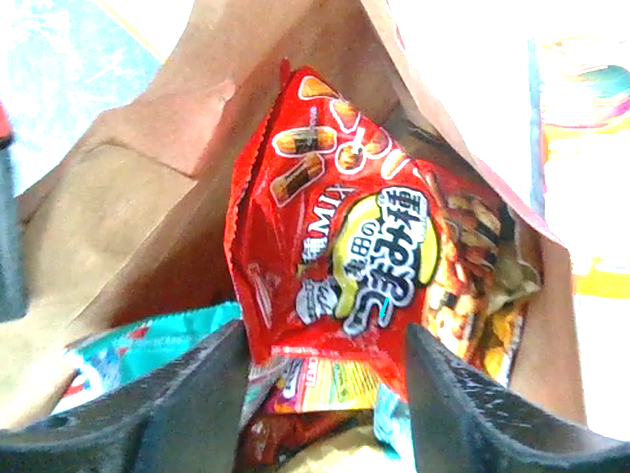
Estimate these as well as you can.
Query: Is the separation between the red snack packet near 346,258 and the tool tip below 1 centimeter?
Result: no
